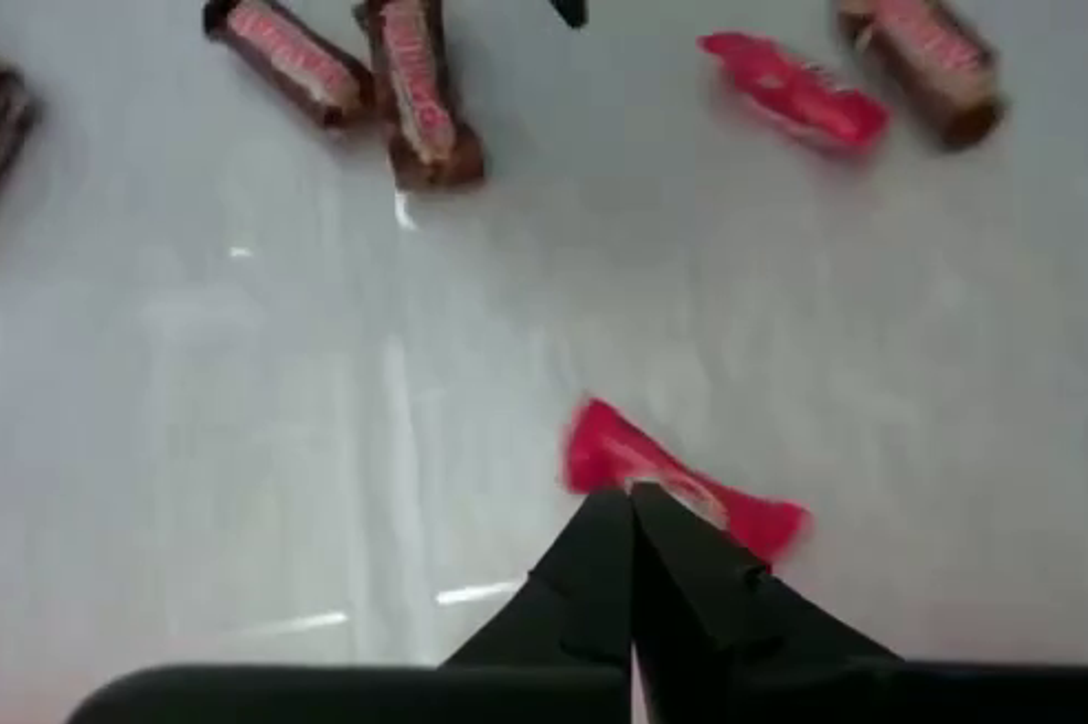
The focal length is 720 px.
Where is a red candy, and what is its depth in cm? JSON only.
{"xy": [614, 460], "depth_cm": 26.3}
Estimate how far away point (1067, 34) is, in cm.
31.5
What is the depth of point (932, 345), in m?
0.28
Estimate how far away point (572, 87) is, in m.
0.32
